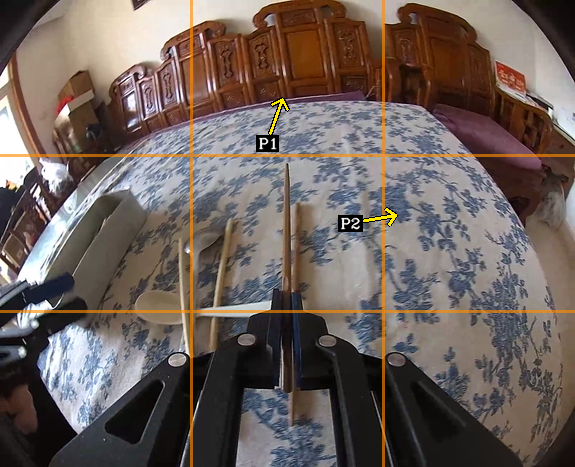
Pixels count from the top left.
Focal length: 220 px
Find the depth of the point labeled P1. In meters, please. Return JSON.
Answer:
{"value_m": 1.061}
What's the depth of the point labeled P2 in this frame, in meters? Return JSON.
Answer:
{"value_m": 0.208}
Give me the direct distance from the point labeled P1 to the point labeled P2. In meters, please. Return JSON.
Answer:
{"value_m": 1.161}
